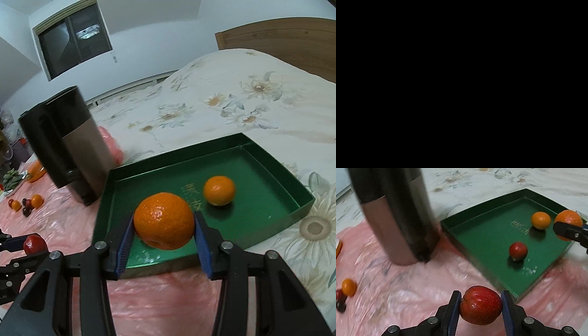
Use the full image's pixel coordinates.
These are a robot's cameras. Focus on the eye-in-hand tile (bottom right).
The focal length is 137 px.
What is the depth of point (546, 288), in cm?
19.5
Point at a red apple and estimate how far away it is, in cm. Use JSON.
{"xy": [480, 305], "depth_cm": 9.7}
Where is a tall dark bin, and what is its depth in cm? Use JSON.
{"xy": [395, 203], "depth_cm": 12.3}
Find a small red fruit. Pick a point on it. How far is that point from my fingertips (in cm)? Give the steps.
Where the fingertips would meet: at (479, 294), depth ≈ 13.1 cm
Small red fruit: at (518, 251), depth ≈ 21.5 cm
Forward = object depth − fingertip depth = 21.5 − 13.1 = 8.4 cm
Right of the fingertips ≈ 6.3 cm
Down from the fingertips ≈ -4.8 cm
Distance = √(forward² + right² + down²) = √(8.4² + 6.3² + (-4.8)²) = 11.5 cm
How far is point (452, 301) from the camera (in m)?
0.099
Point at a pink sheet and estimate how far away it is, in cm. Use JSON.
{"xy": [390, 287], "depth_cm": 21.0}
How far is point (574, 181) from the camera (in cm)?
41.9
